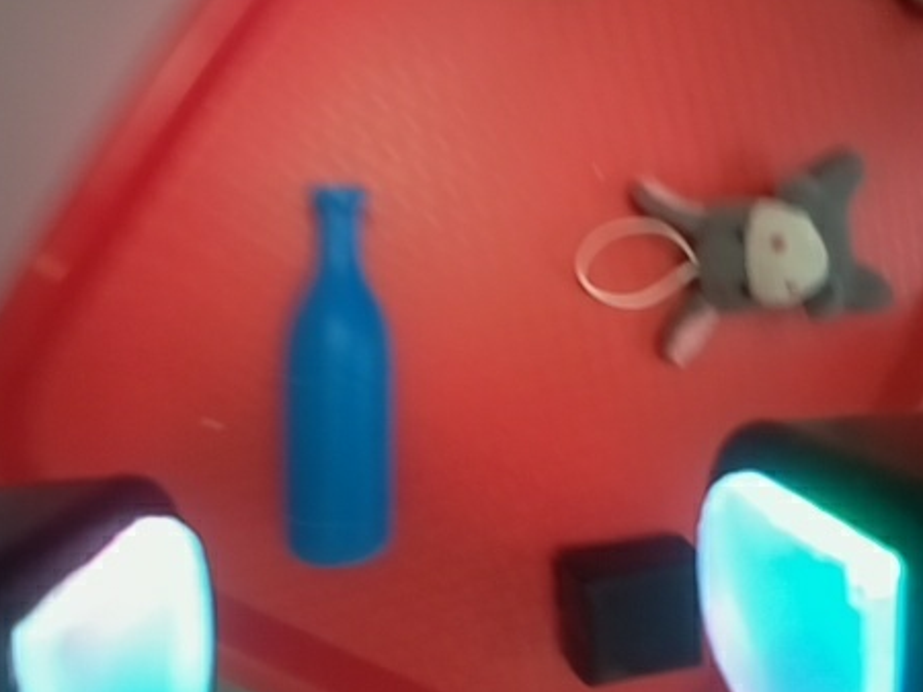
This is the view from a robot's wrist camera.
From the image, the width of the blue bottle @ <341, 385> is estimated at 3cm.
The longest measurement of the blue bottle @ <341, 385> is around 11cm.
